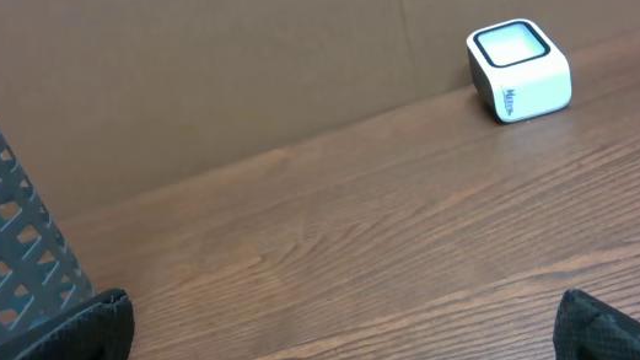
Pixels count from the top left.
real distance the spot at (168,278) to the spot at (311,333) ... 0.198 metres
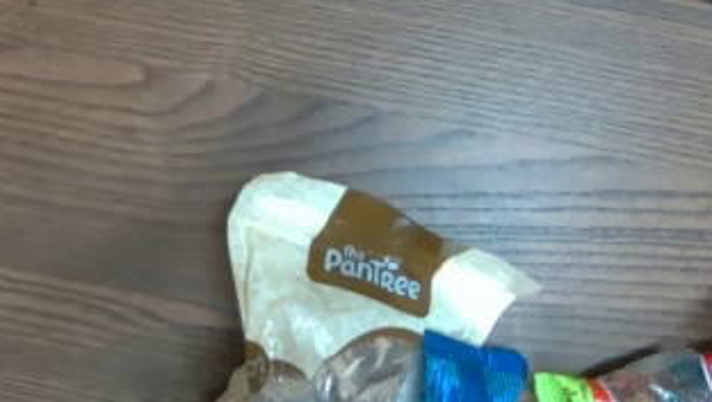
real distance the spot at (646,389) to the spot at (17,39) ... 0.390 metres
